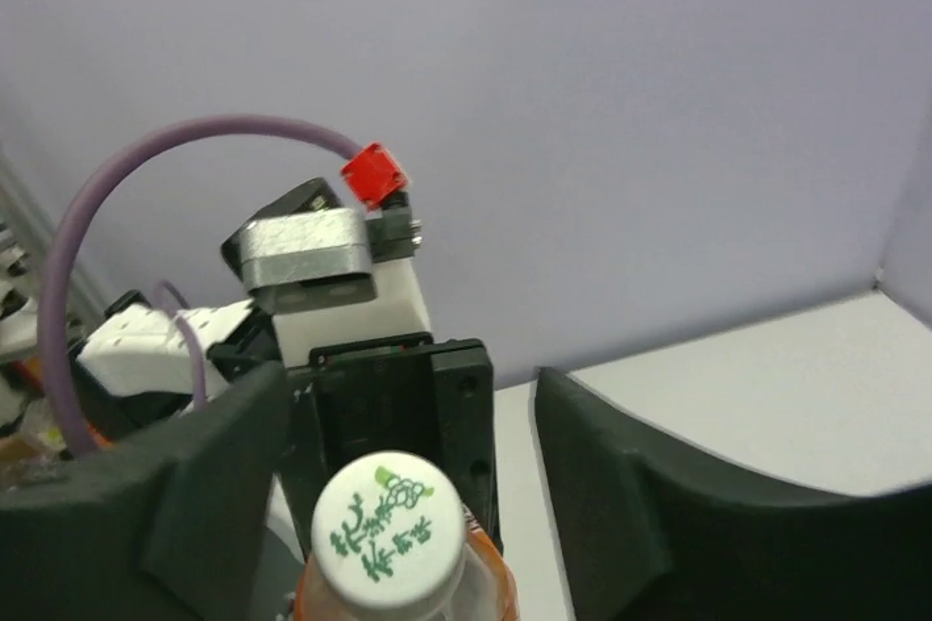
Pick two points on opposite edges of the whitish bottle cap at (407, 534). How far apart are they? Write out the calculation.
Real size ≈ 2.9 cm
Edge pixels: (312, 538), (465, 532)
Size in the image = √((465 - 312)² + (538 - 532)²) = 153 px
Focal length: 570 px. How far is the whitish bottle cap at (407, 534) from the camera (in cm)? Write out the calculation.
Depth = focal length · real size / size in the image = 570 · 2.9 / 153 = 10.8 cm
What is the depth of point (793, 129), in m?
0.673
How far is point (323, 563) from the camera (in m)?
0.105
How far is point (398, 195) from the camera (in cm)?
20.6
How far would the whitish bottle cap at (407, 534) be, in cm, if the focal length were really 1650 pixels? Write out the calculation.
Depth = focal length · real size / size in the image = 1650 · 2.9 / 153 = 31.3 cm
